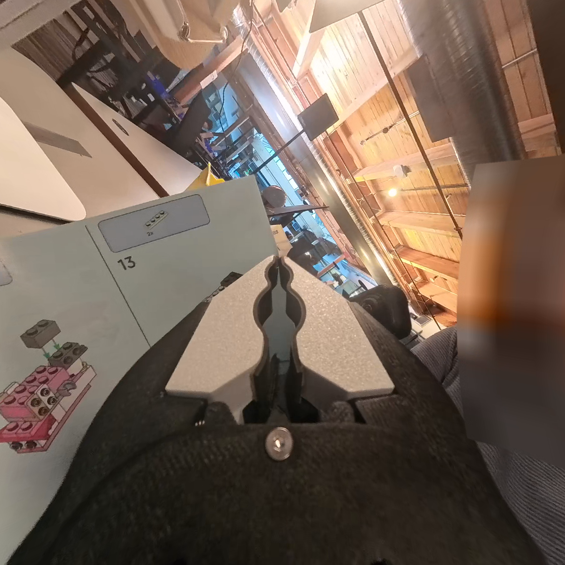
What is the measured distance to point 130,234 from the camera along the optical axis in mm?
128

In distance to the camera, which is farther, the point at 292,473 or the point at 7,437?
the point at 7,437

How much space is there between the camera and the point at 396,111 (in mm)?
3723

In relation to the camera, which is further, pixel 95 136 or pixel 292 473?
pixel 95 136

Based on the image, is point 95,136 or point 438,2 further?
point 438,2

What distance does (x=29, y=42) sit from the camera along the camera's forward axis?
228.2 centimetres

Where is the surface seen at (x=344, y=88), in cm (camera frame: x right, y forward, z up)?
(115.3, 439.1, 359.5)

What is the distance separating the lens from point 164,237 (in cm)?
13.2

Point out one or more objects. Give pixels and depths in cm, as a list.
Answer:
- building-brick instruction booklet (183,259): 13.5 cm

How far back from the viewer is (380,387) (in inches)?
2.58

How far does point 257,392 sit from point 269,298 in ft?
0.132

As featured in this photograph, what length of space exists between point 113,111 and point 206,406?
0.700 metres

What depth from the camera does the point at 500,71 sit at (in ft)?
5.541

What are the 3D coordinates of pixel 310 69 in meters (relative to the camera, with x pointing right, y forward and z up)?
(0.566, 4.876, 4.392)

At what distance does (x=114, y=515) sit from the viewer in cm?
4.1

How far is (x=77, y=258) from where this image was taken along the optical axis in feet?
0.417

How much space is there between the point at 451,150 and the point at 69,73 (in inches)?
161.64

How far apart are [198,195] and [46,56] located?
392.8 cm
